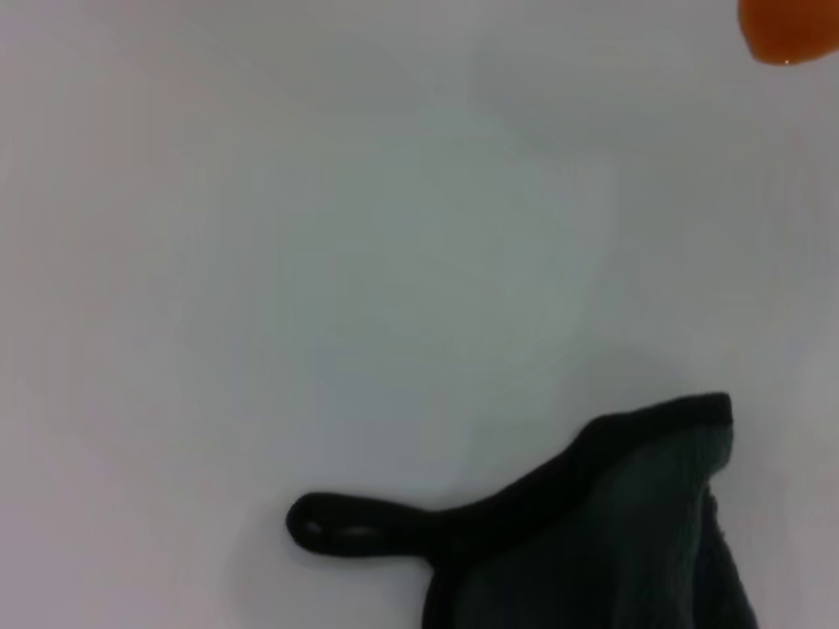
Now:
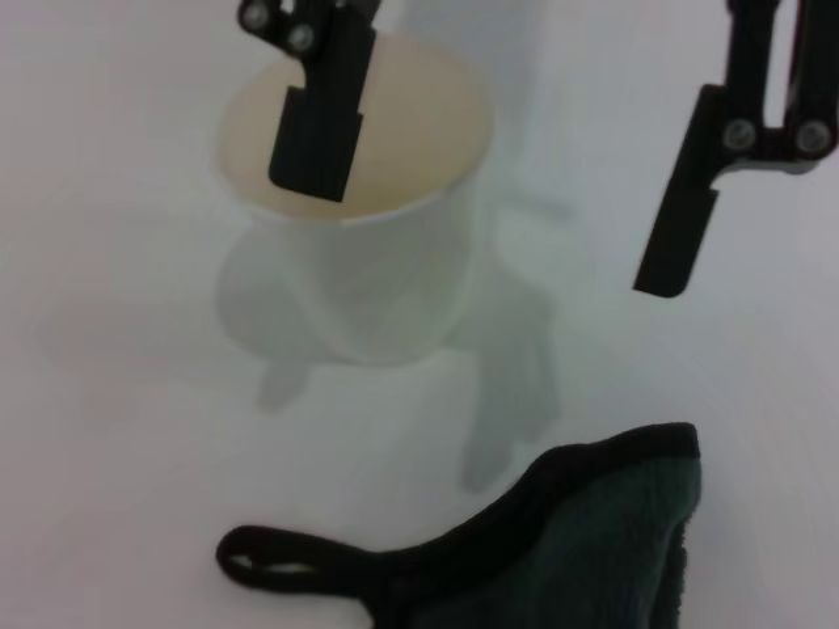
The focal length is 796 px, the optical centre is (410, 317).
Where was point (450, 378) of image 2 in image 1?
out of view
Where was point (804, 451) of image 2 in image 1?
out of view
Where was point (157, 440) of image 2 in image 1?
out of view
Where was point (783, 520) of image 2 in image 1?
out of view
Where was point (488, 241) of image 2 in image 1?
out of view
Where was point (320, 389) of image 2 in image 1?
out of view
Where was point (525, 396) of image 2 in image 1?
out of view
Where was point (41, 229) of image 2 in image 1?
out of view
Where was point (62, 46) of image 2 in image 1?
out of view
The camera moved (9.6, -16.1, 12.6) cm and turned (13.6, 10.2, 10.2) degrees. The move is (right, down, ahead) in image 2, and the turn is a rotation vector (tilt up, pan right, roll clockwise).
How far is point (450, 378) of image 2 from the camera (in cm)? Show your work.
Match in image 1: out of view, so can't triangulate
Depth ≈ 24.7 cm
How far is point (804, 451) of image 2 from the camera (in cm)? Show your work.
Match in image 1: out of view, so can't triangulate
Depth ≈ 22.7 cm
